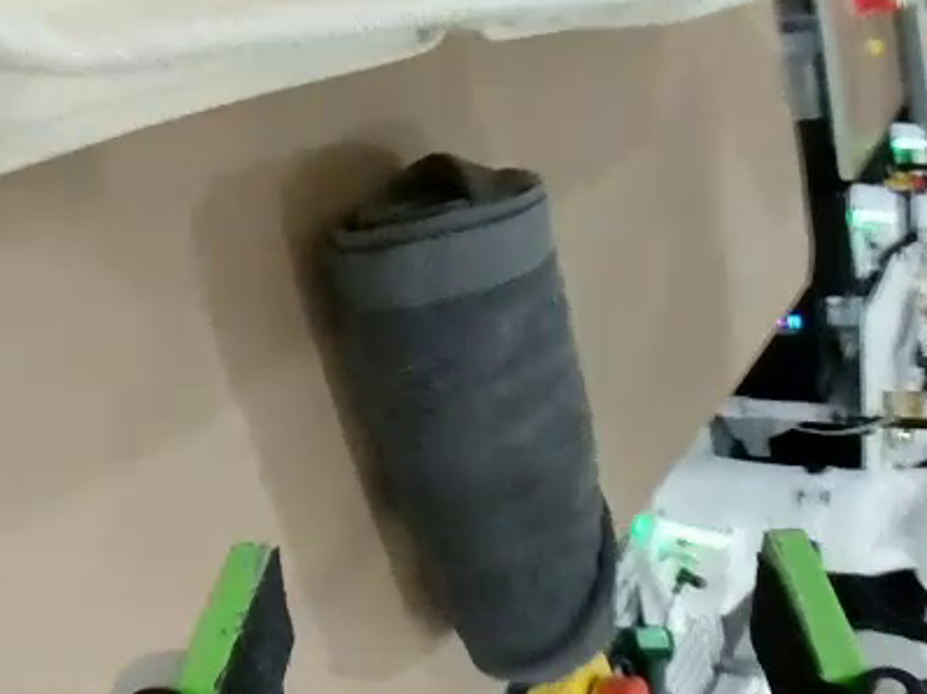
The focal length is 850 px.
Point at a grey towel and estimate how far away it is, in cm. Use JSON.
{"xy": [466, 415], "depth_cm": 29.7}
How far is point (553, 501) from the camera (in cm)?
32.2
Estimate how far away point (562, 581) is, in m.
0.33
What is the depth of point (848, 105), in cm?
168.9
